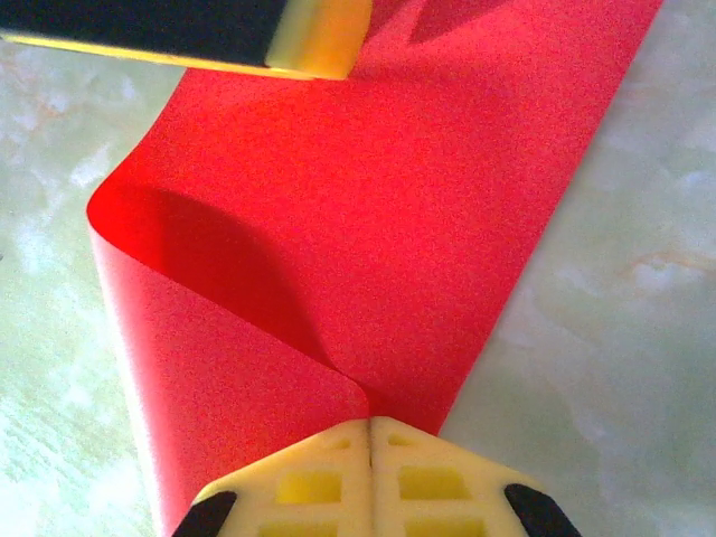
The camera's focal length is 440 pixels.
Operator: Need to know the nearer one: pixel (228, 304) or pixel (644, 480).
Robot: pixel (644, 480)
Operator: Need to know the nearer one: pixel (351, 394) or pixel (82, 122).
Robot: pixel (351, 394)
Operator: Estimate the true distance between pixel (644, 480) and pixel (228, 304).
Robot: 0.096 metres
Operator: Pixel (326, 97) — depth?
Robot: 0.104 metres
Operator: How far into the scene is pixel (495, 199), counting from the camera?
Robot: 0.093 metres
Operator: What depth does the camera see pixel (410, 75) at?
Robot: 0.099 metres
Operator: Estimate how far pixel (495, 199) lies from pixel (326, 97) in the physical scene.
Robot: 0.047 metres
